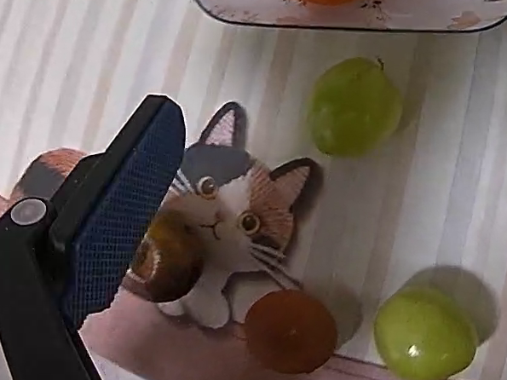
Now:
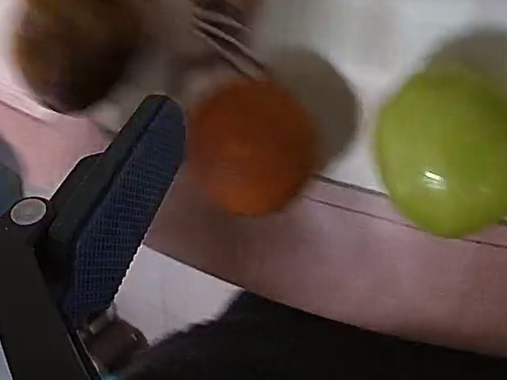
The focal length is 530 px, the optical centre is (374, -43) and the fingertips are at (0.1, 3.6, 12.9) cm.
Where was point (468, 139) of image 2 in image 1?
[434, 327]
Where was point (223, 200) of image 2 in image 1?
[259, 363]
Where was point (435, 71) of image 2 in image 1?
[413, 290]
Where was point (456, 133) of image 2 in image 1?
[426, 323]
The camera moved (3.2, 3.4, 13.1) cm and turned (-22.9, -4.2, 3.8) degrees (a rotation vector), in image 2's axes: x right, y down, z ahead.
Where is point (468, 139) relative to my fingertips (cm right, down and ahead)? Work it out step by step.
In image 1: (434, 327)
Lens distortion: too large to triangulate
Depth by eye ≈ 15.8 cm
Right of the camera ≈ 2.9 cm
Down from the camera ≈ 5.7 cm
From the fingertips = (right, down, depth) - fingertips = (2.9, 5.7, 15.8) - (0.1, 3.6, 12.9) = (2.8, 2.1, 2.9) cm
Between the fingers? no
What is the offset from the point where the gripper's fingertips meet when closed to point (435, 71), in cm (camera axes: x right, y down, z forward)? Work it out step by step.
In image 1: (413, 290)
Lens distortion: too large to triangulate
Depth by eye ≈ 18.1 cm
Right of the camera = (x - centre x) × depth / focal length = (435 - 374) × 18.1 / 530 = 2.1 cm
Down from the camera = (y - centre y) × depth / focal length = (71 - (-43)) × 18.1 / 530 = 3.9 cm
From the fingertips = (right, down, depth) - fingertips = (2.1, 3.9, 18.1) - (0.1, 3.6, 12.9) = (2.0, 0.3, 5.2) cm
Between the fingers? no
